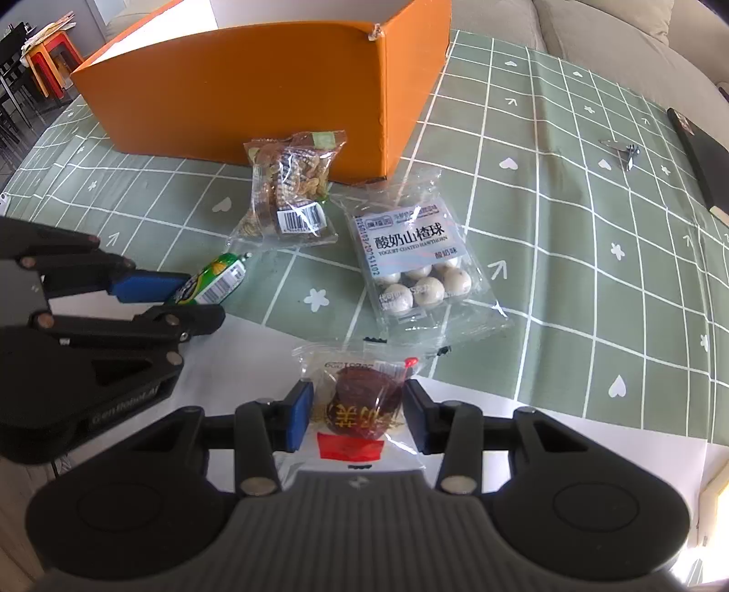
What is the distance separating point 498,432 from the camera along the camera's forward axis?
0.081 m

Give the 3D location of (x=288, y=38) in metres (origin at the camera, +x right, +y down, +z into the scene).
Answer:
(-0.034, -0.127, 0.122)

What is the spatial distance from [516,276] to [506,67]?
276 mm

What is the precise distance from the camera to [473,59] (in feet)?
0.943

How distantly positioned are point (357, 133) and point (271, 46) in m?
0.069

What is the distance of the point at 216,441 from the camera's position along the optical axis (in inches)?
3.16

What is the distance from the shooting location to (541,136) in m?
0.231

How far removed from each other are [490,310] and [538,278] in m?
0.047

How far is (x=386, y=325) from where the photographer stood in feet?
0.552

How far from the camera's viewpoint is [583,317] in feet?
0.563

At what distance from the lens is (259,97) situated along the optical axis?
162mm

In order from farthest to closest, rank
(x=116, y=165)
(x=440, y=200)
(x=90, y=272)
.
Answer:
(x=116, y=165), (x=440, y=200), (x=90, y=272)

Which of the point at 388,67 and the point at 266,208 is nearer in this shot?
the point at 388,67

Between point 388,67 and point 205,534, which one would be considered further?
point 388,67

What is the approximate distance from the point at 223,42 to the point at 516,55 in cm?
35.1

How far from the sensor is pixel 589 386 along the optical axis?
156mm

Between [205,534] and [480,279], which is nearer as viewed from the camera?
[205,534]

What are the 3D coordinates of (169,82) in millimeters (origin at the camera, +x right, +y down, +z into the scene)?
(-125, -148, 162)

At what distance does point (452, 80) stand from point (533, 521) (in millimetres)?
343

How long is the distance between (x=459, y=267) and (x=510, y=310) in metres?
0.039

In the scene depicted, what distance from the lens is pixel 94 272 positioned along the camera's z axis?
0.418 ft

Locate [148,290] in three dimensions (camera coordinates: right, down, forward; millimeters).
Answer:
(-111, -9, 155)

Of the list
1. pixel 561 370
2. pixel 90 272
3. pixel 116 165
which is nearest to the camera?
pixel 90 272
